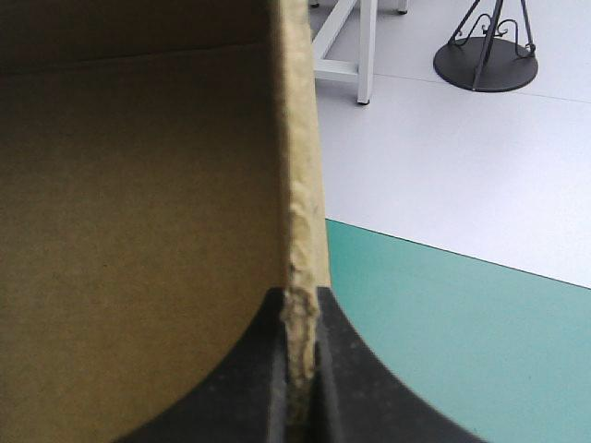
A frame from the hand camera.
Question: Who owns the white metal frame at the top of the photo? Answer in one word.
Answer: Unknown

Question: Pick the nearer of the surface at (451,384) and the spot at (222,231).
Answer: the spot at (222,231)

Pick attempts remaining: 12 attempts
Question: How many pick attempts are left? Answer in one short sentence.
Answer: There are 12 pick attempts left.

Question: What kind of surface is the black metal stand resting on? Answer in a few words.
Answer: A smooth, pale floor

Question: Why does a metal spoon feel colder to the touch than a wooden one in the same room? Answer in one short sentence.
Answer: Metal conducts heat away from your hand faster than wood does.

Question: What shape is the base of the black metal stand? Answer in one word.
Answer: Round

